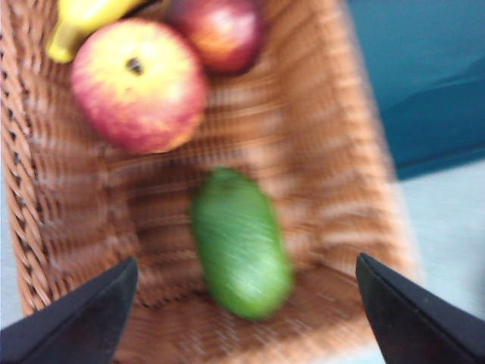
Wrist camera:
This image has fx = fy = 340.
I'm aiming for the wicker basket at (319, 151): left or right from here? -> From what I can see, right.
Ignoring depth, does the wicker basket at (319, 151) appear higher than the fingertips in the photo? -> Yes.
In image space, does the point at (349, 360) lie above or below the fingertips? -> The point at (349, 360) appears below the fingertips in the photo.
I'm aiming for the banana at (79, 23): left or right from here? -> From what I can see, left.
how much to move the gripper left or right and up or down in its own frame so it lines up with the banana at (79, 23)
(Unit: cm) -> Move the gripper 9.9 cm left and 8.7 cm up.
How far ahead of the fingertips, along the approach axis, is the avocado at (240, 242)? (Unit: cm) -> Approx. 5.5 cm.
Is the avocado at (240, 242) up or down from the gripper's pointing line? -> You'd move down.
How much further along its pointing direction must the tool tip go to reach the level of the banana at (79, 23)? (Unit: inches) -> Looks like 4.5 in.
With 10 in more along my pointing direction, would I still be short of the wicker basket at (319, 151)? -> no
